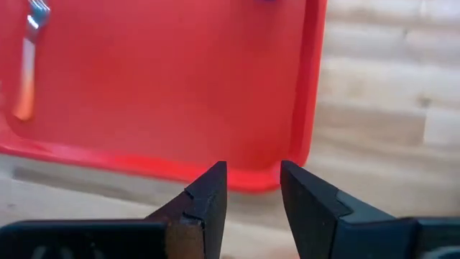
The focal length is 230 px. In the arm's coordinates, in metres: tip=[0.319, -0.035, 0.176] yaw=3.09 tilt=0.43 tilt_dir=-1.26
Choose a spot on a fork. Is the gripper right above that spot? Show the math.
Fork: pixel (39, 13)
Spot straight below the gripper: (266, 151)
Error right in the picture ≈ -0.329 m
Error up in the picture ≈ 0.197 m
Picture right, in the arm's axes = (cos(yaw), sin(yaw)) = (cos(3.09), sin(3.09)) = (-0.999, 0.052)
Picture up, in the arm's axes = (-sin(yaw), cos(yaw)) = (-0.052, -0.999)
Move = error right · picture right + error up · picture up = -0.329 · (-0.999, 0.052) + 0.197 · (-0.052, -0.999) = (0.318, -0.214) m
New position = tip + move = (0.319, -0.035) + (0.318, -0.214) = (0.637, -0.249) m
Length of the move = √(0.318² + (-0.214)²) = 0.383 m
Lined up (within 0.02 m)? 0.383 ≥ 0.02, so no
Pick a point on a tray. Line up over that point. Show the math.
Tray: pixel (176, 80)
Spot straight below the gripper: (266, 151)
Error right in the picture ≈ -0.119 m
Error up in the picture ≈ 0.093 m
Picture right, in the arm's axes = (cos(yaw), sin(yaw)) = (cos(3.09), sin(3.09)) = (-0.999, 0.052)
Picture up, in the arm's axes = (-sin(yaw), cos(yaw)) = (-0.052, -0.999)
Move = error right · picture right + error up · picture up = -0.119 · (-0.999, 0.052) + 0.093 · (-0.052, -0.999) = (0.114, -0.099) m
New position = tip + move = (0.319, -0.035) + (0.114, -0.099) = (0.433, -0.134) m
Length of the move = √(0.114² + (-0.099)²) = 0.151 m
Lined up already (within 0.02 m)? 0.151 ≥ 0.02, so no
